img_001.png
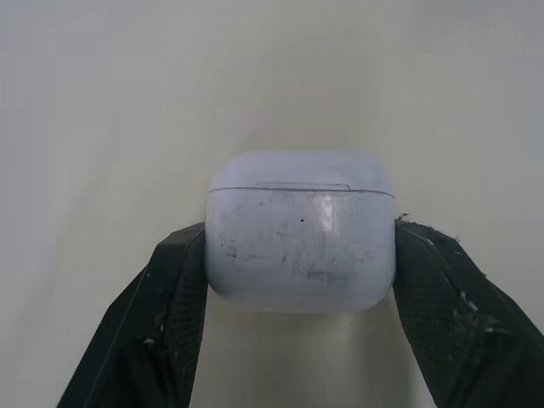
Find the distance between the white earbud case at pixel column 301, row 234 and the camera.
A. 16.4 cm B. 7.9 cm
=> B
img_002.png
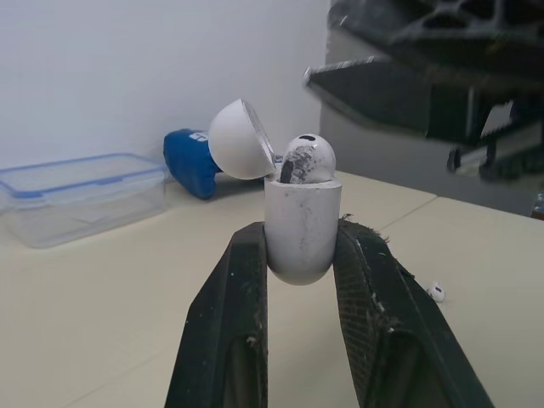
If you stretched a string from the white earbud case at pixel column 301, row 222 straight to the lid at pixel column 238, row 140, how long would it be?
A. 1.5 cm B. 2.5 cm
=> B
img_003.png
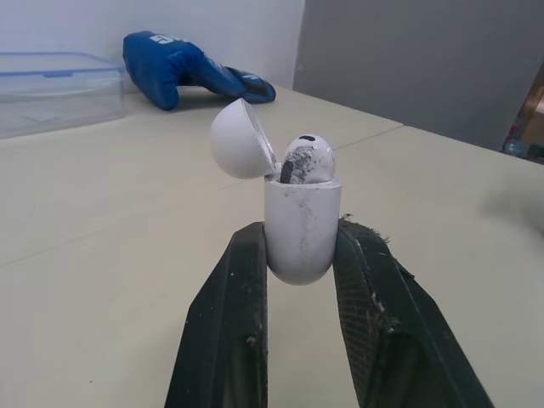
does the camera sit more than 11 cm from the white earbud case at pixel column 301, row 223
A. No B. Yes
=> A
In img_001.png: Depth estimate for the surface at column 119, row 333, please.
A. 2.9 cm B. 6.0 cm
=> B
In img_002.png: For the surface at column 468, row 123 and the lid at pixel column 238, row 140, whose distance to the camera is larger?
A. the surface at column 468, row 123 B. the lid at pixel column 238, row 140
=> A
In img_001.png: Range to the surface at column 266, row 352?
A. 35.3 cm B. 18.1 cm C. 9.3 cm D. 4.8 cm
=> C
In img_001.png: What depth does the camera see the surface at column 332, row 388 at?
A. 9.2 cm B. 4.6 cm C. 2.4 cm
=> A
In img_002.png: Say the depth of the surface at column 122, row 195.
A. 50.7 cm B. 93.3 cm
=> A
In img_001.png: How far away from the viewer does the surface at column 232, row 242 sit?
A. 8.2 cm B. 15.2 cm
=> A
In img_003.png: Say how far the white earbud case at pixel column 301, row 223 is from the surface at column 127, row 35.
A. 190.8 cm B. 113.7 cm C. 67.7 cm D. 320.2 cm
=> C
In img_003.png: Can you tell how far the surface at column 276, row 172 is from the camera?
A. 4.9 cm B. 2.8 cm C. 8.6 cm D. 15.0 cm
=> C
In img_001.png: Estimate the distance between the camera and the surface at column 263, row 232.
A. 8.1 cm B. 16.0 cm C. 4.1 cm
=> A
